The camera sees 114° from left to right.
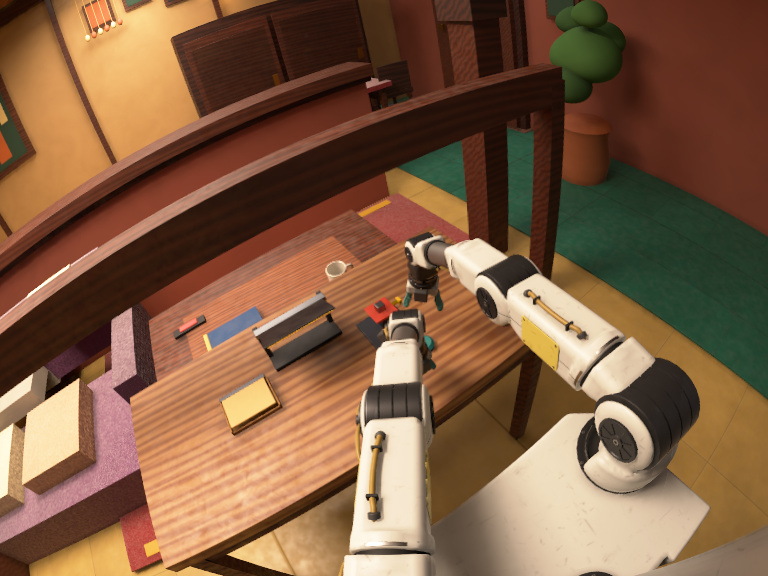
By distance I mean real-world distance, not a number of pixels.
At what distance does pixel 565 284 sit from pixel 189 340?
6.740ft

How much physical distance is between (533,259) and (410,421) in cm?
175.7

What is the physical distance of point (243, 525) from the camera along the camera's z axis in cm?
73.1

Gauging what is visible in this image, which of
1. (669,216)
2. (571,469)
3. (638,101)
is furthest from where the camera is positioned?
(638,101)

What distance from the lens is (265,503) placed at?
0.77 meters

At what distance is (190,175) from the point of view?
2221 mm

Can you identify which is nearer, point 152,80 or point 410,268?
point 410,268

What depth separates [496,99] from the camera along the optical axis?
118.7cm

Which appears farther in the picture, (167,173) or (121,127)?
(121,127)

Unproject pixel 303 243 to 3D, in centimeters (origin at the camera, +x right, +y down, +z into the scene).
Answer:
(-43.4, -24.0, 205.0)

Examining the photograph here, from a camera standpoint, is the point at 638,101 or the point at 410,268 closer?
the point at 410,268

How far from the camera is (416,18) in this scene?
13.765ft

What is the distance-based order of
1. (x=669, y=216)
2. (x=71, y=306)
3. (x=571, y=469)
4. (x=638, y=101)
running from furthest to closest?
(x=638, y=101) > (x=669, y=216) > (x=71, y=306) > (x=571, y=469)

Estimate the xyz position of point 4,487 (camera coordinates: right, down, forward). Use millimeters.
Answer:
(-2043, 1074, 1156)

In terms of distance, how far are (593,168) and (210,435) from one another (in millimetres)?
3067

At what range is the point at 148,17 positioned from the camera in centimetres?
300.0

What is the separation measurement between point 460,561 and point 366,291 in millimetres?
921

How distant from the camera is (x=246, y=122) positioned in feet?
7.32

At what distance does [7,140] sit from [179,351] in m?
3.94

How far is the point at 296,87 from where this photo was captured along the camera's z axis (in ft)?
7.34

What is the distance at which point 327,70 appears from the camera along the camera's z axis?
8.232ft

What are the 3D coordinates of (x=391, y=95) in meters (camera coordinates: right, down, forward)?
(0.075, -1.916, 3.532)

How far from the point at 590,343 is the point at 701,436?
5.292 feet
